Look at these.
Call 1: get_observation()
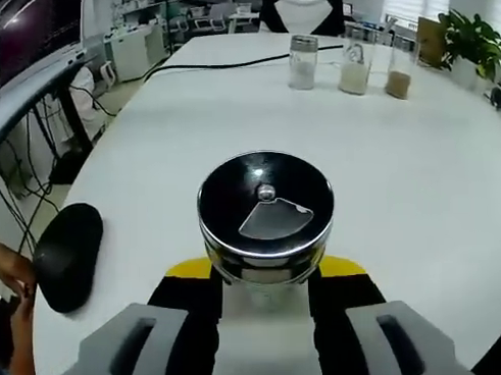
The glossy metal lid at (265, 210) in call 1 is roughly 2 inches across.
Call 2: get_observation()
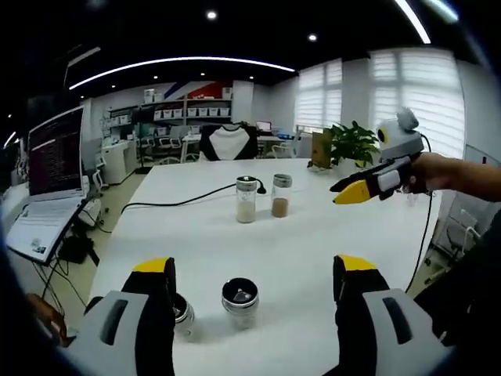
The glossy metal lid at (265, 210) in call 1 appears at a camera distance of 3 inches.
